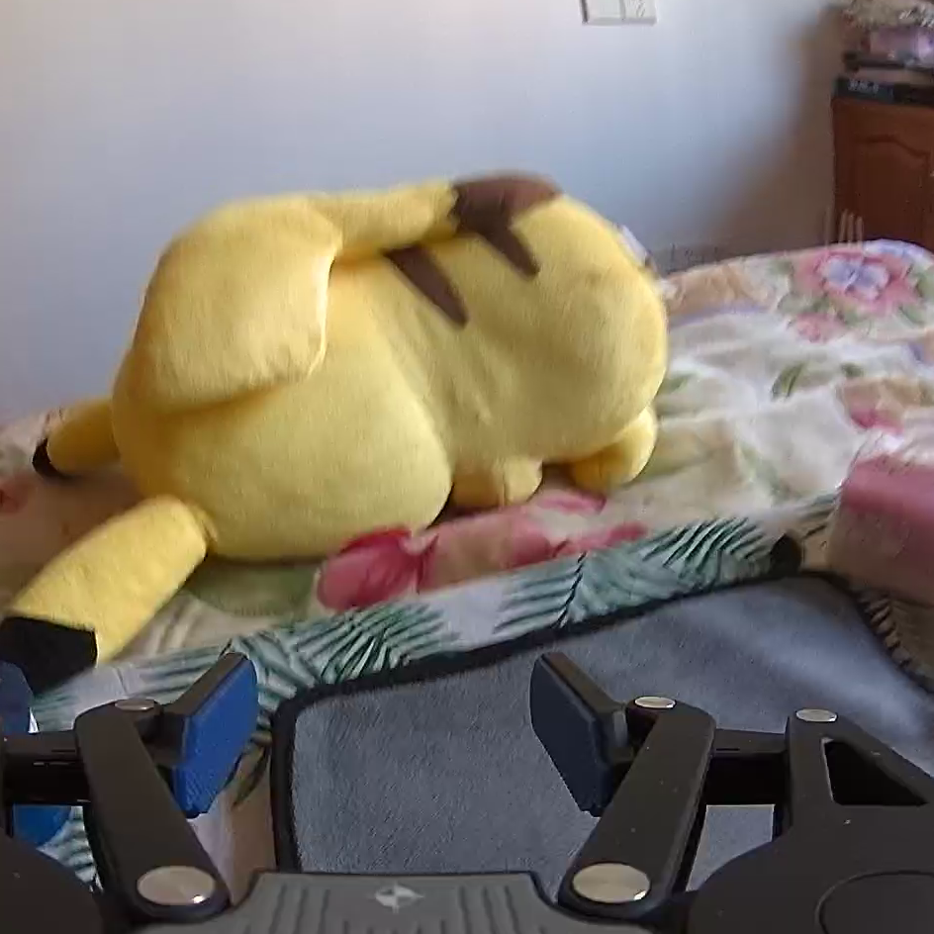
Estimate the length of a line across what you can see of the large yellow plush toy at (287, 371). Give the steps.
Physical span ≈ 22.3 cm
Edge pixels: (231, 203), (345, 543)
Apparent span = √((345 − 231)² + (543 − 203)²) = 359 px
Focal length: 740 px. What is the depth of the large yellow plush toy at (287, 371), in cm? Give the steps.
Distance from the camera = focal length × physical span / apparent span = 740 × 22.3 / 359 = 46.0 cm
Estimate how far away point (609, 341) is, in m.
0.46
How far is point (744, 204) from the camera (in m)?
1.47
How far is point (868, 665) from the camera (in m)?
0.28
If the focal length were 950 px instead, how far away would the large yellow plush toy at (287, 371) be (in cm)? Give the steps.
Distance from the camera = focal length × physical span / apparent span = 950 × 22.3 / 359 = 59.0 cm
